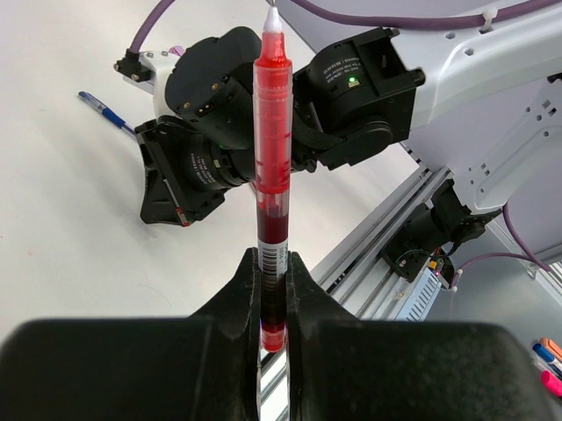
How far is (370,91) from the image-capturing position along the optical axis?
227mm

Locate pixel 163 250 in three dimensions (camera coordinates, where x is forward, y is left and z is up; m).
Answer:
(0.382, 0.133, -0.041)

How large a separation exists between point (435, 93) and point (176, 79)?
0.175 metres

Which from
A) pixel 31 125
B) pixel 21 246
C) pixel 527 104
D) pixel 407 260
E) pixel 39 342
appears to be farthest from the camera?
pixel 527 104

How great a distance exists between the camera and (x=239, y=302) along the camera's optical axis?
0.288ft

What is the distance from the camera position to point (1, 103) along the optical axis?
0.376 meters

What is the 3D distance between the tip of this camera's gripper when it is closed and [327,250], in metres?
0.363

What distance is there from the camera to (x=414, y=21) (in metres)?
0.242

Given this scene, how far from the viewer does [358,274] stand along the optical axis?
51.1 cm

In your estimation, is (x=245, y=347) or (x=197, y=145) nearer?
(x=245, y=347)

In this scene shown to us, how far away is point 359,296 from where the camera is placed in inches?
19.27

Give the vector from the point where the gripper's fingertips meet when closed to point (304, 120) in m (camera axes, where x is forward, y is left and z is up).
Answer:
(0.099, -0.018, 0.087)

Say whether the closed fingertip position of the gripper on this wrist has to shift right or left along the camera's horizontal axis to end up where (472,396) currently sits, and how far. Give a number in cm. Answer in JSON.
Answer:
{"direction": "right", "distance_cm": 1.9}

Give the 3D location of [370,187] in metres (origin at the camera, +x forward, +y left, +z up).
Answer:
(0.639, -0.164, 0.050)

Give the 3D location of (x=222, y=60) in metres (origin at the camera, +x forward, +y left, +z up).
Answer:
(0.205, 0.036, 0.093)

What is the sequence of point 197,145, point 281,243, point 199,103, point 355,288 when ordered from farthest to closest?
point 355,288 > point 197,145 > point 199,103 > point 281,243

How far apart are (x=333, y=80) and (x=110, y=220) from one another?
0.276 metres

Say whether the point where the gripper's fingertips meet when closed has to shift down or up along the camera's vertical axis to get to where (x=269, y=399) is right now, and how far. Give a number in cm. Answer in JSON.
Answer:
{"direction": "down", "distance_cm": 17.6}

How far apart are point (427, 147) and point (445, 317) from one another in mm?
450

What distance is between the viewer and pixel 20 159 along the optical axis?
1.166ft

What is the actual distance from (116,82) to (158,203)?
0.229 metres

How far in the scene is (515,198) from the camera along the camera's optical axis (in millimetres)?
763

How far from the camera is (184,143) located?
0.988ft

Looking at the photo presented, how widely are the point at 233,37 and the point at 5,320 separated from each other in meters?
0.292

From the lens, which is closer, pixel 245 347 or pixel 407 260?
pixel 245 347

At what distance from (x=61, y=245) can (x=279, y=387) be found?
0.268 metres

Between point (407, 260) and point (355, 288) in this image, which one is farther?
point (407, 260)
